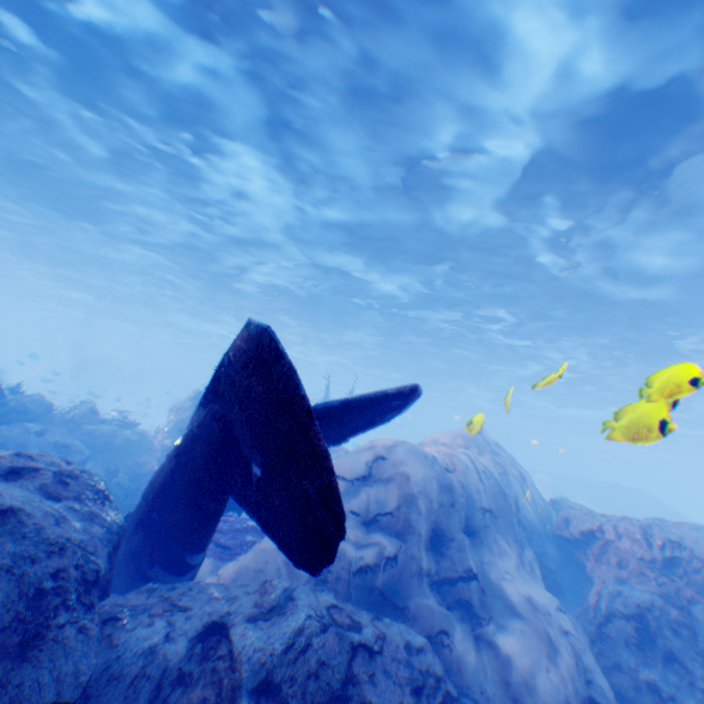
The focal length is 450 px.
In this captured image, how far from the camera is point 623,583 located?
9.69 metres

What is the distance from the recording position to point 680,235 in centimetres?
1539

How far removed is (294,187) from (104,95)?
22.1ft

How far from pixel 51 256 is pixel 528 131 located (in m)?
32.6

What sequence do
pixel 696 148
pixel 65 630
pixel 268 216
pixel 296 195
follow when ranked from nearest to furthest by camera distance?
pixel 65 630
pixel 696 148
pixel 296 195
pixel 268 216

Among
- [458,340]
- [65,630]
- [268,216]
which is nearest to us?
[65,630]

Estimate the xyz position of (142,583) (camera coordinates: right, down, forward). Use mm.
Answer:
(-2837, 3121, 6015)

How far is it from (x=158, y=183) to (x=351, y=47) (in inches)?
443

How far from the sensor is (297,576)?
7.51 m

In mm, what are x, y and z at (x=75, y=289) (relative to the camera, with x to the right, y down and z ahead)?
(-25040, -5698, 39149)

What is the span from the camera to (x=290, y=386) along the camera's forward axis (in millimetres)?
3073

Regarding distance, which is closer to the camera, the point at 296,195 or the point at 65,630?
the point at 65,630

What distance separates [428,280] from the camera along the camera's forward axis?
22.7m

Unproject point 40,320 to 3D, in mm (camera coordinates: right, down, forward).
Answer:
(-44013, -4522, 60894)

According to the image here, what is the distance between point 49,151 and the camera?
17.4 metres

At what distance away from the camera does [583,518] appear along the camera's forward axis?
12054mm

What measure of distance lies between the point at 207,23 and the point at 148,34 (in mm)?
1859

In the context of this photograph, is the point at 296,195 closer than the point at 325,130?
No

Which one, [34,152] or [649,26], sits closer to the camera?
[649,26]

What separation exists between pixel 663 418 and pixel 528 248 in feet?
49.6

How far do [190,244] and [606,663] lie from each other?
2343 cm

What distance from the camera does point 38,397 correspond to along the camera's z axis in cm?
1532

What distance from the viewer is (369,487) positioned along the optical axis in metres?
9.21
